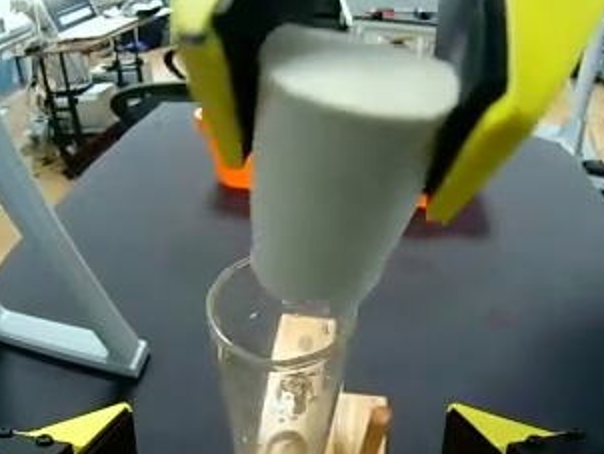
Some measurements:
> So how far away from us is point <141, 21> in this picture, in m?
The depth at point <141, 21> is 1.77 metres.
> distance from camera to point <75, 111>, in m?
In camera coordinates, point <75, 111> has a depth of 1.81 metres.
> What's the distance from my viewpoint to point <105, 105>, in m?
From the lens, point <105, 105> is about 2.27 metres away.
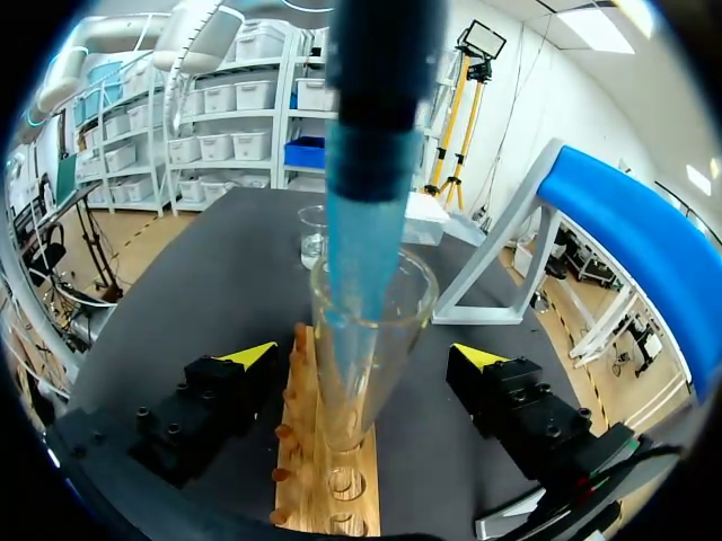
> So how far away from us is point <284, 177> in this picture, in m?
The depth at point <284, 177> is 1.72 metres.
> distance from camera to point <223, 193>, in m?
In camera coordinates, point <223, 193> has a depth of 1.67 metres.
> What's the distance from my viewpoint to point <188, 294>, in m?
From the lens, point <188, 294> is about 0.27 metres away.
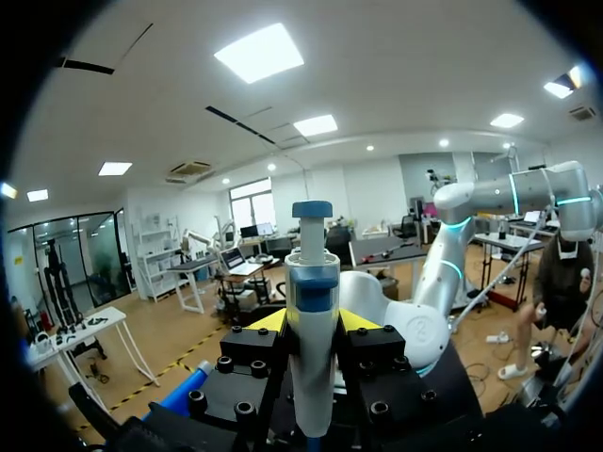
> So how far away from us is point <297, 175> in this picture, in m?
The depth at point <297, 175> is 5.41 metres.
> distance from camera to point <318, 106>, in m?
In camera coordinates, point <318, 106> has a depth of 2.26 metres.
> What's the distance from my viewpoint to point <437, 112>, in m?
From the lens, point <437, 112> is about 2.30 metres away.
